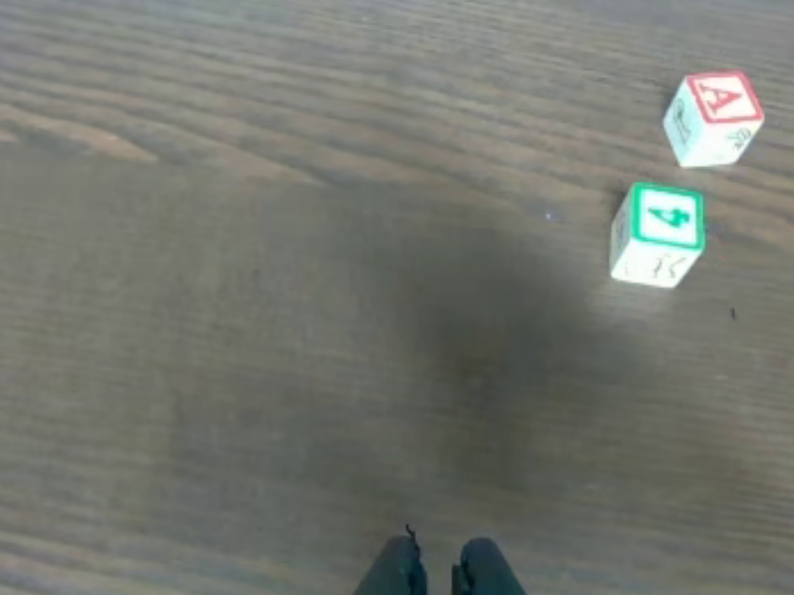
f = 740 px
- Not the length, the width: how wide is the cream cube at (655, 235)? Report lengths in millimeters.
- 38 mm.
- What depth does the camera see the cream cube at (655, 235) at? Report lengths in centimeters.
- 29.5 cm.
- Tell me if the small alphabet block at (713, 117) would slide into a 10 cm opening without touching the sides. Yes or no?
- Yes.
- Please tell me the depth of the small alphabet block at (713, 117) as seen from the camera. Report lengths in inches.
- 12.8 in.
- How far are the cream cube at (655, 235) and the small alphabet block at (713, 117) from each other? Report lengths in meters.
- 0.073 m.
